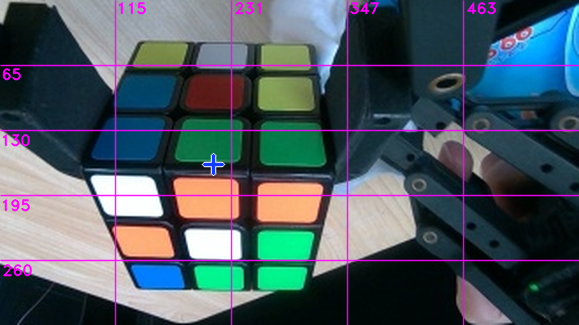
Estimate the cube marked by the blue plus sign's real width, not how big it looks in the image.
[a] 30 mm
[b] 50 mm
[b] 50 mm
